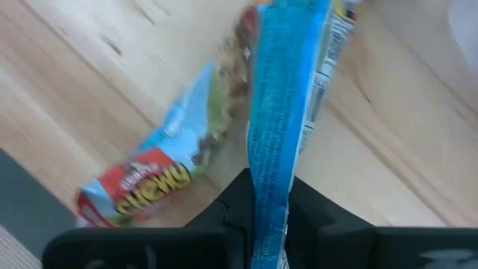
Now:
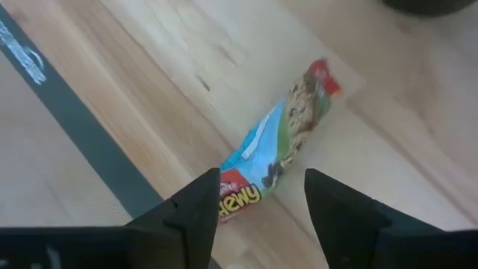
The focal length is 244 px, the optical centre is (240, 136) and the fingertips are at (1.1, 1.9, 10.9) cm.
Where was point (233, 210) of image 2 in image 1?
[155, 199]
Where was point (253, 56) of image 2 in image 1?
[176, 13]
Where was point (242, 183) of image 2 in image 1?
[166, 164]
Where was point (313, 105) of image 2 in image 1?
[246, 63]
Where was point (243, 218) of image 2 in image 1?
[172, 209]
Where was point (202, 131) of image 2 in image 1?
[112, 106]
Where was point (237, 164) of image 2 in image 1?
[159, 142]
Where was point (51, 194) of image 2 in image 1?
out of view
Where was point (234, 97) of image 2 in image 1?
[154, 62]
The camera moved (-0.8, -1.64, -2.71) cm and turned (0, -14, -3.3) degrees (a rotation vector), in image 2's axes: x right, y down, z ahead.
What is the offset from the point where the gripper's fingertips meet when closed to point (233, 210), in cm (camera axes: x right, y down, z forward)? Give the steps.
In image 1: (155, 199)
Lens distortion: small
Corrected for the turn = (155, 199) rotated by (0, 14, 3.3) degrees = (215, 193)
Shift in x = 215 - 233 = -18 px
Pixels from centre = 215 - 240 = -25 px
Depth = (focal length · move right - pixels from centre · move ahead) / shift = (244 · (-0.8) - (-25) · (-2.71)) / (-18) = (-195.2 - 67.75) / (-18) = -262.95 / (-18) = 14.6 cm
Right of the camera = (x - centre x) · depth / focal length = (233 - 240) · 14.6 / 244 = -0.4 cm
Down from the camera = (y - centre y) · depth / focal length = (210 - 136) · 14.6 / 244 = 4.4 cm
From the fingertips = (right, down, depth) - fingertips = (-0.4, 4.4, 14.6) - (1.1, 1.9, 10.9) = (-1.5, 2.5, 3.7) cm
Would closing now pinch that exact spot? no
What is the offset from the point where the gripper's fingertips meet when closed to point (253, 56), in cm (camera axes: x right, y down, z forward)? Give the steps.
In image 1: (176, 13)
Lens distortion: small
Corrected for the turn = (176, 13) rotated by (0, 14, 3.3) degrees = (244, 15)
Shift in y = 15 - 56 = -41 px
Pixels from centre = 15 - 136 = -121 px
Depth = (focal length · move down - pixels from centre · move ahead) / shift = (244 · (-1.64) - (-121) · (-2.71)) / (-41) = (-400.16 - 327.91) / (-41) = -728.07 / (-41) = 17.8 cm
Right of the camera = (x - centre x) · depth / focal length = (253 - 240) · 17.8 / 244 = 0.9 cm
Down from the camera = (y - centre y) · depth / focal length = (56 - 136) · 17.8 / 244 = -5.8 cm
From the fingertips = (right, down, depth) - fingertips = (0.9, -5.8, 17.8) - (1.1, 1.9, 10.9) = (-0.2, -7.7, 6.9) cm
Would closing now pinch that exact spot? no
